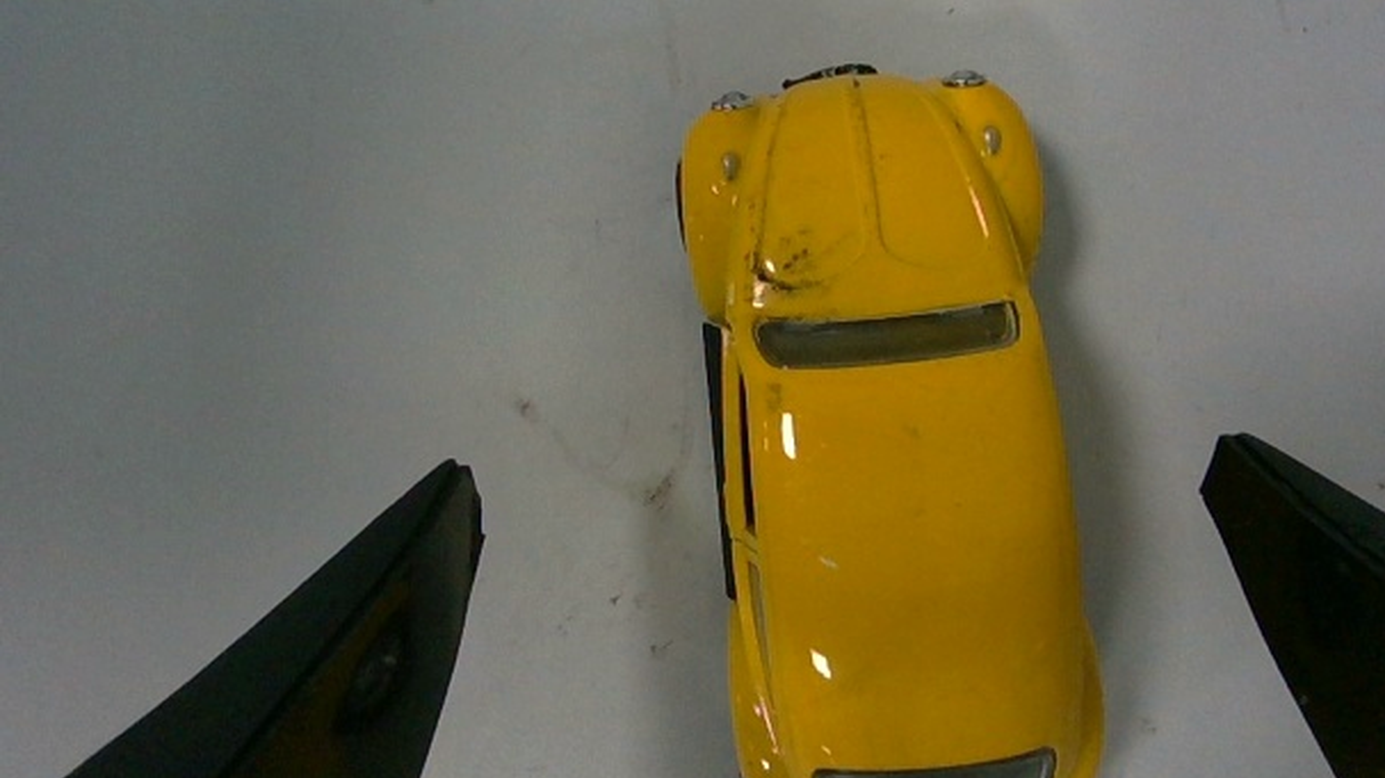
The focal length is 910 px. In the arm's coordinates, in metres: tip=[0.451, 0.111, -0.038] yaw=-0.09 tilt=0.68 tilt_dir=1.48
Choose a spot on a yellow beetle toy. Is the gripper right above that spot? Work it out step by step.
Yellow beetle toy: at (902, 482)
Spot straight below the gripper: (800, 466)
Gap right in the picture ≈ 0.012 m
Gap up in the picture ≈ -0.001 m
Picture right, in the arm's axes = (cos(yaw), sin(yaw)) = (cos(-0.09), sin(-0.09)) = (0.996, -0.090)
Picture up, in the arm's axes = (-sin(yaw), cos(yaw)) = (0.090, 0.996)
Move = gap right * picture right + gap up * picture up = 0.012 * (0.996, -0.090) + (-0.001) * (0.090, 0.996) = (0.012, -0.002) m
Goal = tip + move = (0.451, 0.111) + (0.012, -0.002) = (0.463, 0.109) m
Length of the move = sqrt(0.012^2 + (-0.002)^2) = 0.012 m
Lined up (within 0.02 m)? 0.012 < 0.02, so yes
